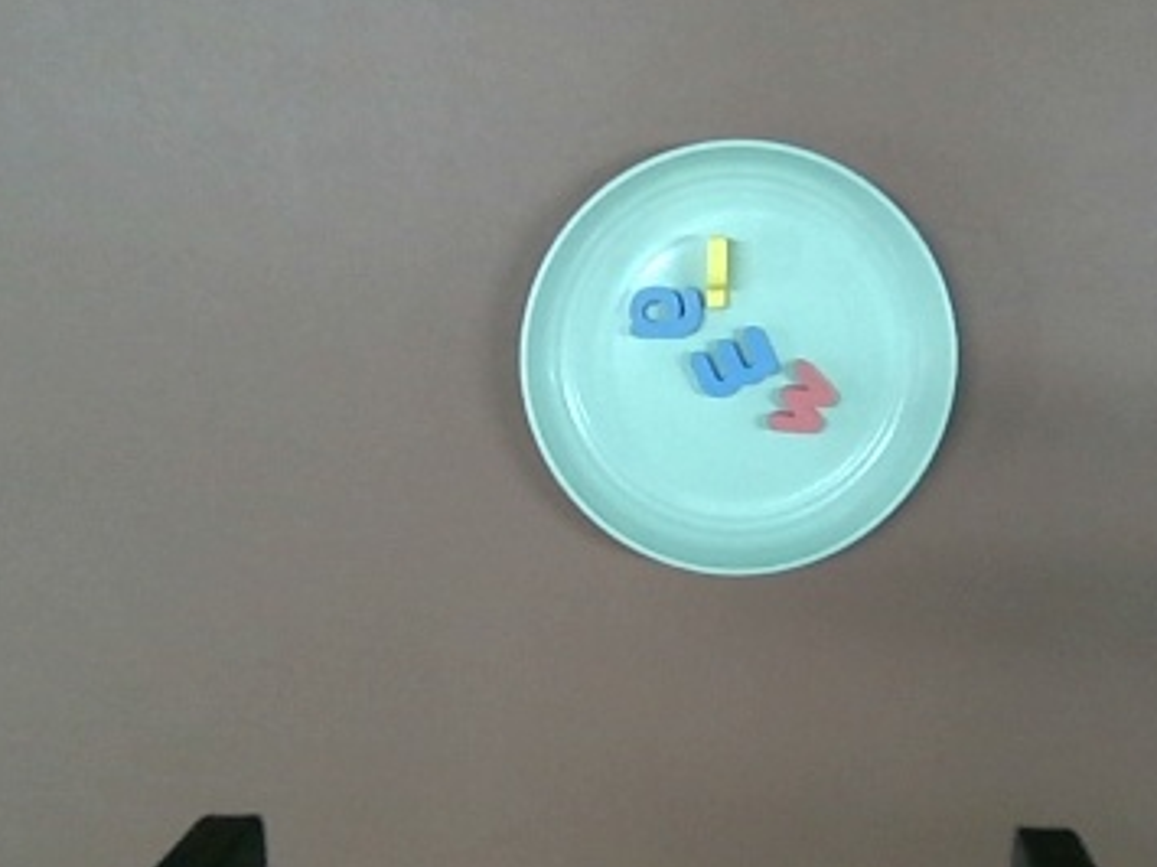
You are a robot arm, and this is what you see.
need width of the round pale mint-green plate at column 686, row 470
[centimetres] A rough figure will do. roughly 20 cm
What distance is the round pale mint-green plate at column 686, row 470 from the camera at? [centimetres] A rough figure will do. Roughly 60 cm.
